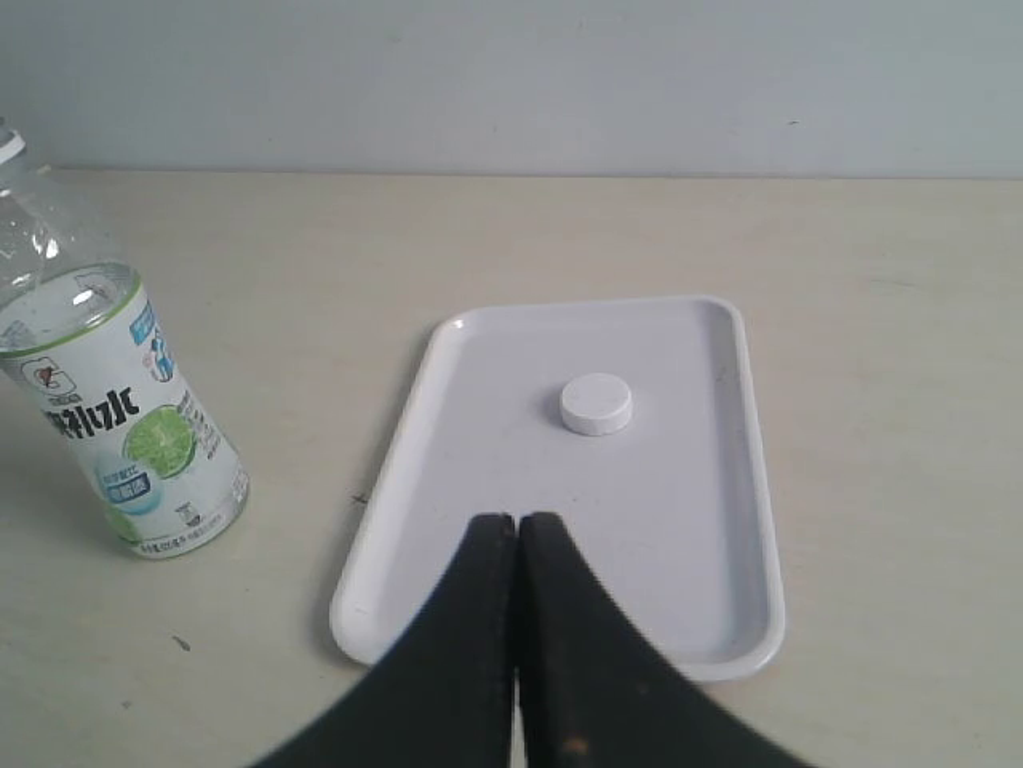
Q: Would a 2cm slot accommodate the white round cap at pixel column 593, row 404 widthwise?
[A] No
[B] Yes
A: A
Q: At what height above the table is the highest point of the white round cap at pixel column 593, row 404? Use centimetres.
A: 1.7cm.
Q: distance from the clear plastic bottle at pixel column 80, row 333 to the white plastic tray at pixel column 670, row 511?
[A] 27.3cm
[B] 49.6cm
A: A
